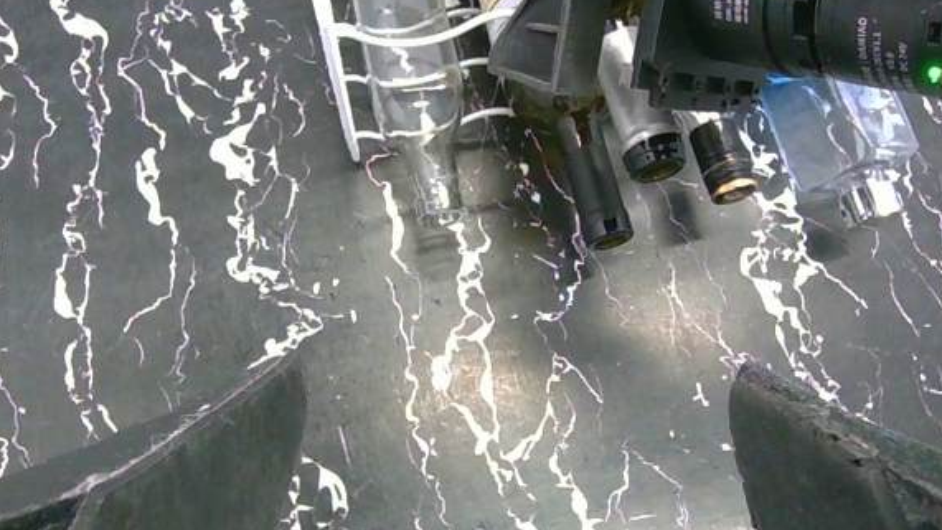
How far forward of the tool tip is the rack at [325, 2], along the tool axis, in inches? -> 9.8
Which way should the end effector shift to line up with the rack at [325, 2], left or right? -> left
